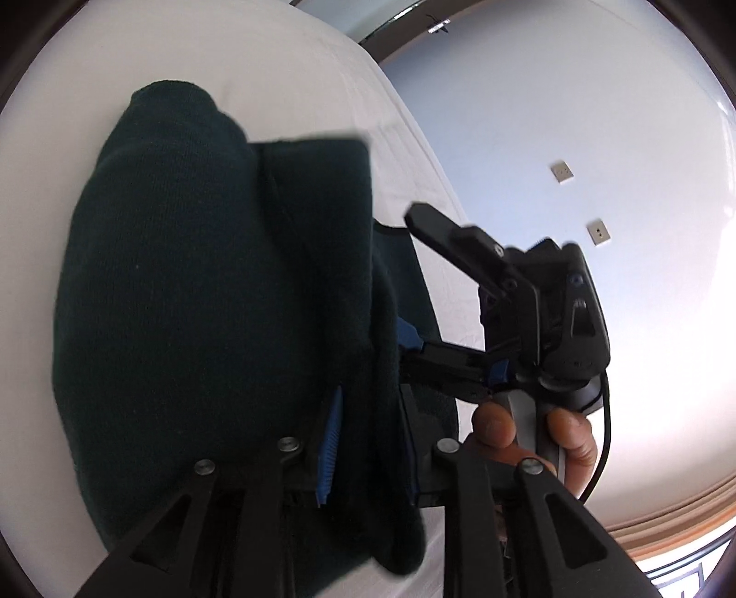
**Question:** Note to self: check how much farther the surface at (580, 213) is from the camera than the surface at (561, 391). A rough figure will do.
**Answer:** From the camera, the surface at (580, 213) is more distant than the surface at (561, 391) by 84 cm.

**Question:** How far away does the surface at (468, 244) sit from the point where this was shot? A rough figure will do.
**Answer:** The distance from the camera to the surface at (468, 244) comes out to 12 cm.

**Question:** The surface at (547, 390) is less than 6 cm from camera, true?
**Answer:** No

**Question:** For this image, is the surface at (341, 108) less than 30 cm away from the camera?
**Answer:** No

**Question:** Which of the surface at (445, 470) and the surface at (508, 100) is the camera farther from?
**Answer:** Of the surface at (445, 470) and the surface at (508, 100), the more remote from the camera is the surface at (508, 100).

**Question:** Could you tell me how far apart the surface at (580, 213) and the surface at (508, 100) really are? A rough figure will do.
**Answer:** Going straight from the surface at (580, 213) to the surface at (508, 100) covers 76 cm.

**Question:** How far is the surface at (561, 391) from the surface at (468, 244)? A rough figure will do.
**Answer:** From the surface at (561, 391) to the surface at (468, 244) it is 9 cm.

